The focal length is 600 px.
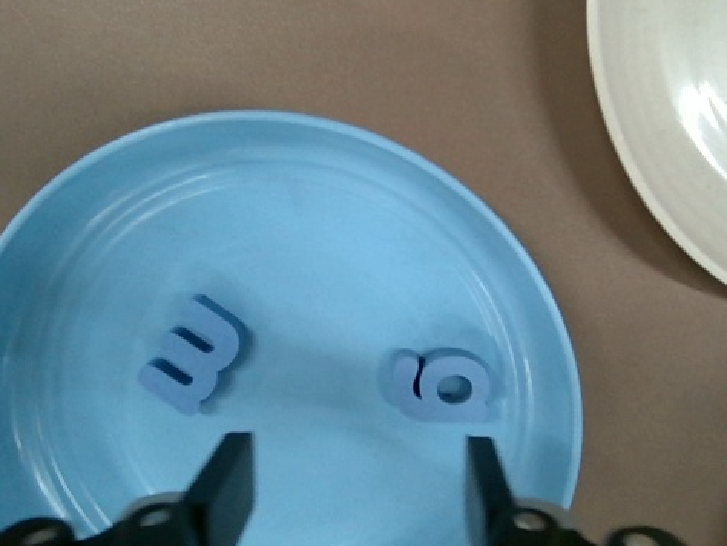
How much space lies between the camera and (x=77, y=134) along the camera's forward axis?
0.201 meters

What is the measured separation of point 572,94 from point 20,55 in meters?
0.181

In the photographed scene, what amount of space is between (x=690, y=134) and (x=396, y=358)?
0.118m

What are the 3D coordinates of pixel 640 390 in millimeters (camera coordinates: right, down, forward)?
(96, 41, 202)

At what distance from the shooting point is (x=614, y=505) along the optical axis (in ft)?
0.691

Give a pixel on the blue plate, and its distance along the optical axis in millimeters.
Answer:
(86,233), 194 millimeters

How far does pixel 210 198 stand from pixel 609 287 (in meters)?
0.136

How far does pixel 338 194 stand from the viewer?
7.52 inches

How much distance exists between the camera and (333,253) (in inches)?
7.76

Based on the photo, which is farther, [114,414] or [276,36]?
[114,414]

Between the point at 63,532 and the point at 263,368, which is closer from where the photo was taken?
the point at 63,532

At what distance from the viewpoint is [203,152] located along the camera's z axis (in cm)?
18.2

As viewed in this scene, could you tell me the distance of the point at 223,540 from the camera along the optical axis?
0.452 ft

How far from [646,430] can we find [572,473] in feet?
0.143

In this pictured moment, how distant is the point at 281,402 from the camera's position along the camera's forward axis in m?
0.208

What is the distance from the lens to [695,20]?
0.567 feet

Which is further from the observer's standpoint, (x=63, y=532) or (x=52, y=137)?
(x=52, y=137)

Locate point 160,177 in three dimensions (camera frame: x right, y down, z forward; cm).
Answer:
(-6.3, -3.0, 18.8)
